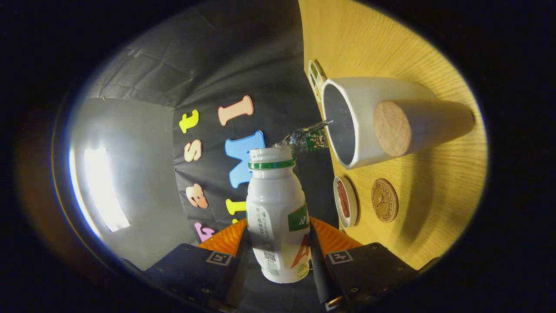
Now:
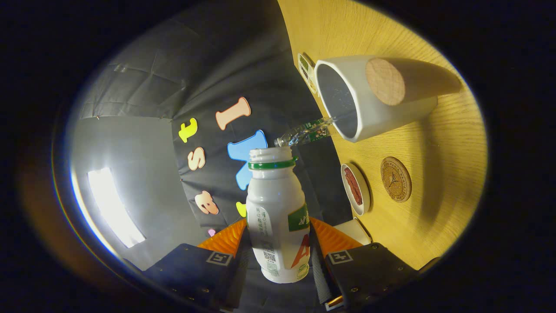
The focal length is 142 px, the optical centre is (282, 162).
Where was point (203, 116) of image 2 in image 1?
[206, 109]
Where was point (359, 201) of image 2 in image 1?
[346, 214]
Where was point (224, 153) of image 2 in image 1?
[221, 149]
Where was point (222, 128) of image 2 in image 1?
[223, 123]
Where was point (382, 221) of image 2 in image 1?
[366, 236]
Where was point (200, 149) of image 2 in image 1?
[197, 142]
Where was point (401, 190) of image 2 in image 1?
[387, 211]
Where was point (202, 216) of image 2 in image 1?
[190, 208]
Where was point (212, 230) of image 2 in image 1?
[198, 224]
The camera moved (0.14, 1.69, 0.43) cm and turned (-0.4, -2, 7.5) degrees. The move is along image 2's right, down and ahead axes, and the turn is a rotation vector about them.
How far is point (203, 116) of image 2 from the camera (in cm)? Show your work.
In image 1: (206, 109)
Lens distortion: too large to triangulate
Depth by eye ~ 94.0 cm
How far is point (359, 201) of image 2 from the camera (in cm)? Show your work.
In image 1: (346, 214)
Lens distortion: too large to triangulate
Depth by eye ~ 34.1 cm
